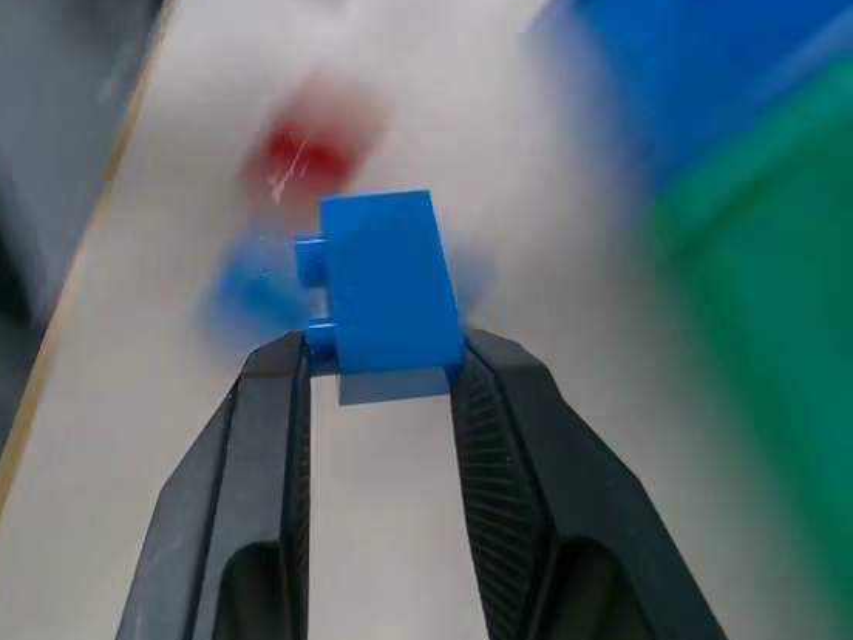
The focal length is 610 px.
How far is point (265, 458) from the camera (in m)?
0.067
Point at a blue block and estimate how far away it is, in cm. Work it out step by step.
Pixel: (391, 336)
Endpoints: (365, 195), (393, 398)
Apparent span = sqrt((393 - 365)^2 + (398 - 195)^2) = 205 px
True span ≈ 3.3 cm
Distance from the camera = focal length * true span / apparent span = 610 * 3.3 / 205 = 9.8 cm
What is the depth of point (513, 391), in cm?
7.5
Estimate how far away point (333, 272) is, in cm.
9.7
